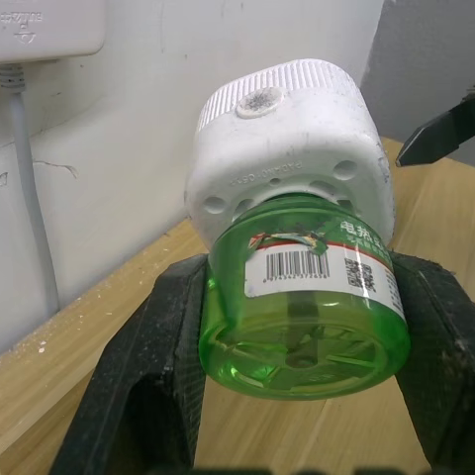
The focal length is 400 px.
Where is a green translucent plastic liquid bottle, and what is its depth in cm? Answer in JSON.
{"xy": [305, 322], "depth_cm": 6.3}
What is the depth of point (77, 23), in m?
0.173
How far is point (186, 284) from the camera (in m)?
0.077
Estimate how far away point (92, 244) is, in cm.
29.0
